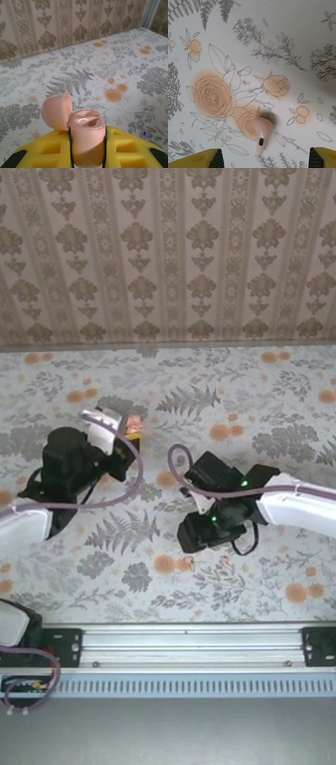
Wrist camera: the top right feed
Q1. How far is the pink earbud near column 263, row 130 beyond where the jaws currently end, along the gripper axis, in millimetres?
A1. 42 millimetres.

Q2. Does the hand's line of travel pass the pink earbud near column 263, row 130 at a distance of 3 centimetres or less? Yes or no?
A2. Yes.

